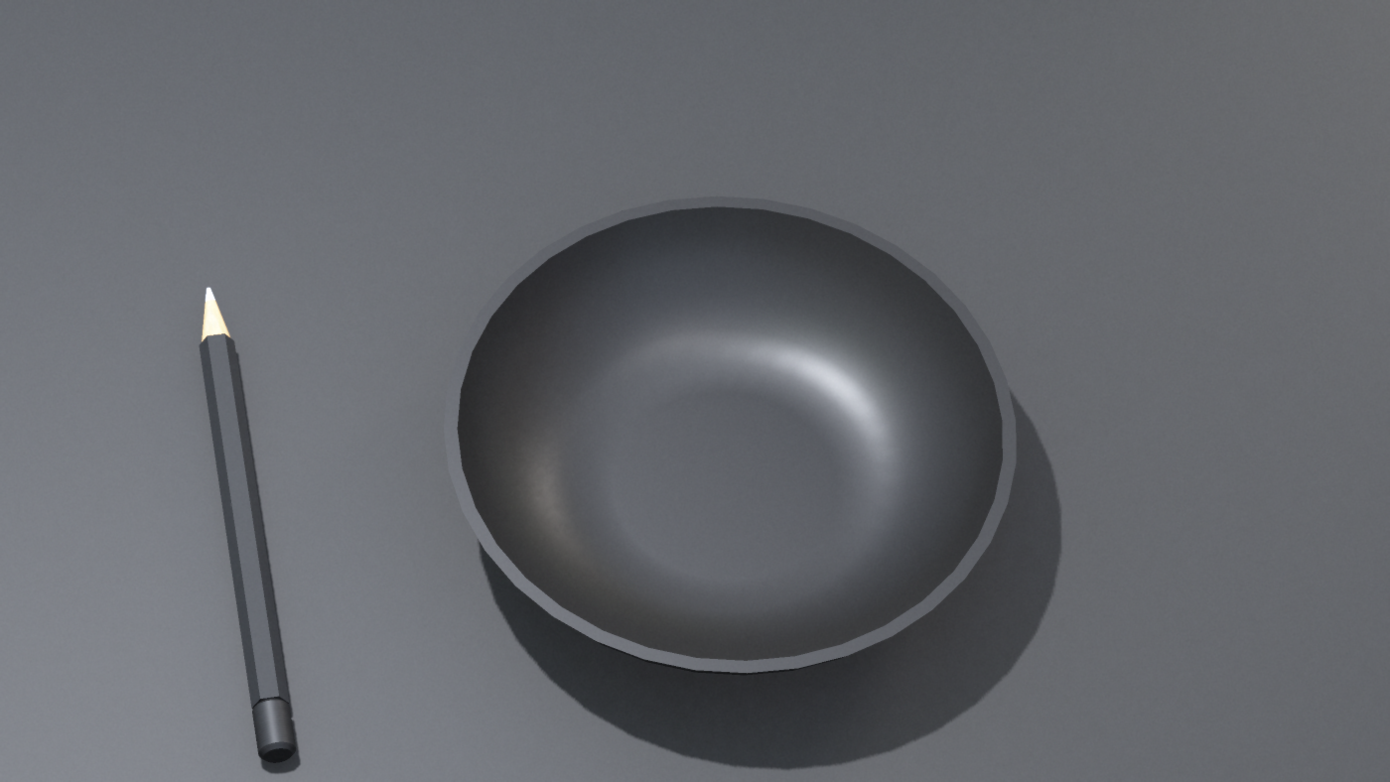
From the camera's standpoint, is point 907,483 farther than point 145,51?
No

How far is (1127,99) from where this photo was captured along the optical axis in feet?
3.19

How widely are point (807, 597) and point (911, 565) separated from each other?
0.95 inches

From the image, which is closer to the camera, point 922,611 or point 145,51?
point 922,611

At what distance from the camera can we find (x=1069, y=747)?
0.87m

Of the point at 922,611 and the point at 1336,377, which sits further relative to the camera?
the point at 1336,377

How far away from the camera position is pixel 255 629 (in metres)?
0.87

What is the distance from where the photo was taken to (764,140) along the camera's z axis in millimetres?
960

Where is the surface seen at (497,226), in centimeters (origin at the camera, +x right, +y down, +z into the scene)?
(-4.6, -3.9, 94.1)

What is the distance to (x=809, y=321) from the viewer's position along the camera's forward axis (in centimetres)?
91.8

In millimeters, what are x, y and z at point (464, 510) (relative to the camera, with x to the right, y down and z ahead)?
(-50, 26, 863)

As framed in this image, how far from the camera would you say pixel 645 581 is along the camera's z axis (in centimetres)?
88.3

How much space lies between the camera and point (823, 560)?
0.89 m

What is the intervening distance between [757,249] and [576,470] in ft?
0.22

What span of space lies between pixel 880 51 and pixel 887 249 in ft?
0.28

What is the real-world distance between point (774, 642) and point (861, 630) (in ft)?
0.07

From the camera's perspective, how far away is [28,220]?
93.6cm
